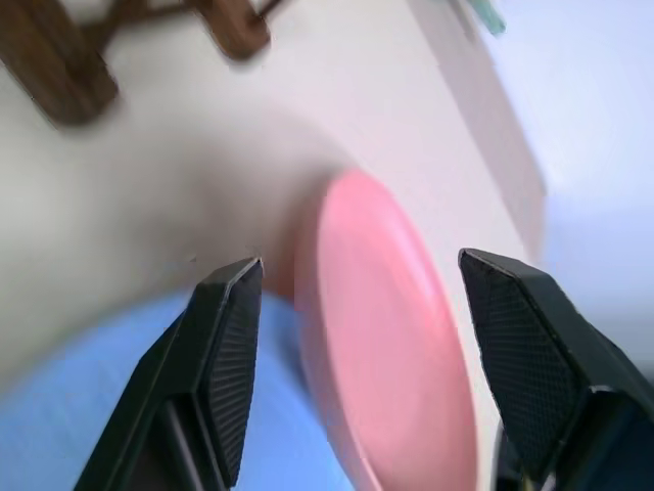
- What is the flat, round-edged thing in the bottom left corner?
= It looks like a blue plate or a similar round, flat dish.
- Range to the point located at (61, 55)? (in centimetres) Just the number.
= 14.1
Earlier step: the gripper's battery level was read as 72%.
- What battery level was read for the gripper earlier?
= The gripper's battery level was read as 72%.
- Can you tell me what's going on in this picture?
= A black two-fingered gripper is positioned around a tilted pink dish, with a blue round item beneath it and dark brown wooden pieces on a pale surface nearby.
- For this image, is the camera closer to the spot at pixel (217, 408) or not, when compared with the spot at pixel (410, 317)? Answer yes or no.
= yes
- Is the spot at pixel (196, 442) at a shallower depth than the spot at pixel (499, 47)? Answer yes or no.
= yes
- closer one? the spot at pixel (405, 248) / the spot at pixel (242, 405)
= spot at pixel (242, 405)
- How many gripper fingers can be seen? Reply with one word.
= Two
